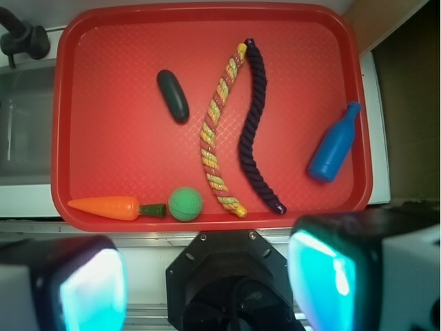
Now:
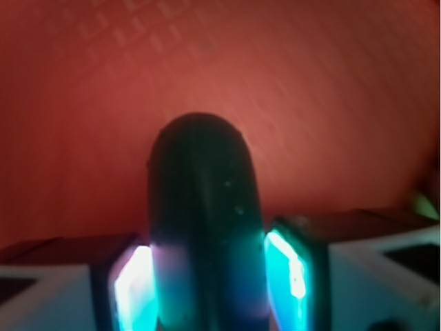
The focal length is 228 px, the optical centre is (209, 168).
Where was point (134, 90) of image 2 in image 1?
[148, 73]
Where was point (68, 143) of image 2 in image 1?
[134, 89]
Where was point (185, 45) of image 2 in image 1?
[158, 60]
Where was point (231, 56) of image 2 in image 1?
[170, 60]
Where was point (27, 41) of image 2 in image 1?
[117, 67]
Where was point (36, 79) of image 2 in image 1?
[122, 76]
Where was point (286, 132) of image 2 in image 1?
[188, 74]
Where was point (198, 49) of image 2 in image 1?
[162, 60]
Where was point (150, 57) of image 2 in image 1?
[150, 65]
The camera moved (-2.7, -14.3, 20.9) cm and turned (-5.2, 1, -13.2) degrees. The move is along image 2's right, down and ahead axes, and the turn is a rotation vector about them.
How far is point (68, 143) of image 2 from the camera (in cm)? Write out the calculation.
Same point in image 1: (134, 89)
Lens distortion: small
Without the rotation = (134, 89) rotated by (5.2, -1, 13.2) degrees = (150, 48)
Disparity in y = 48 − 143 = -95 px
Pixels from centre = 48 − 168 = -120 px
Depth = (focal length × move down − pixels from centre × move ahead) ÷ disparity = (228 × (-14.3) − (-120) × 20.9) ÷ (-95) = (-3260.4 − (-2508)) ÷ (-95) = -752.4 ÷ (-95) = 7.9 cm
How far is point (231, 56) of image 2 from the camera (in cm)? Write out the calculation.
Same point in image 1: (170, 60)
Lens distortion: small
Without the rotation = (170, 60) rotated by (5.2, -1, 13.2) degrees = (193, 26)
Disparity in x = 193 − 231 = -38 px
Pixels from centre = 193 − 209 = -16 px
Depth = (focal length × move right − pixels from centre × move ahead) ÷ disparity = (228 × (-2.7) − (-16) × 20.9) ÷ (-38) = (-615.6 − (-334.4)) ÷ (-38) = -281.2 ÷ (-38) = 7.4 cm
